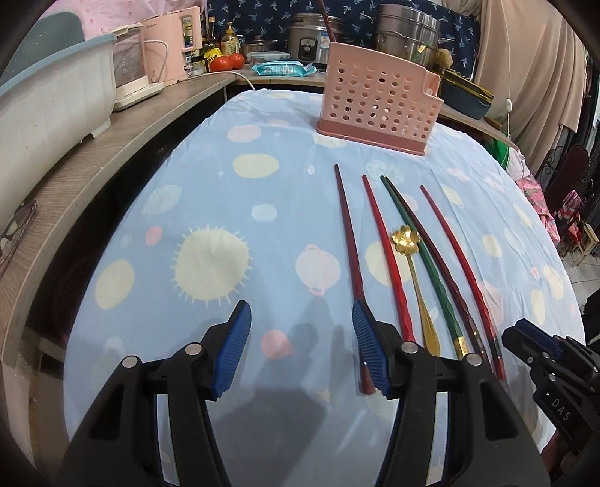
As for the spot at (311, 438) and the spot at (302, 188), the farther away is the spot at (302, 188).
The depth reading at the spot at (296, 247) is 18.5 cm.
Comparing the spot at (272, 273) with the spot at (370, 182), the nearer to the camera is the spot at (272, 273).
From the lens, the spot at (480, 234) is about 21.7 cm away.
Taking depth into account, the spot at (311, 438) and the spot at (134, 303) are 15.5 cm apart.
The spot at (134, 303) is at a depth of 13.9 cm.
